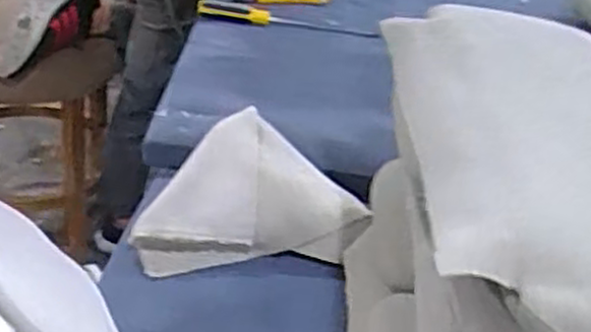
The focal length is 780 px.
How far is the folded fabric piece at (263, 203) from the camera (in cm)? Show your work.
Edge pixels: (279, 131), (150, 277)
Physical size: about 22.1 cm
Apparent size = sqrt((279 - 150)^2 + (277 - 131)^2) = 195 px
Depth = focal length * physical size / apparent size = 780 * 22.1 / 195 = 88.4 cm
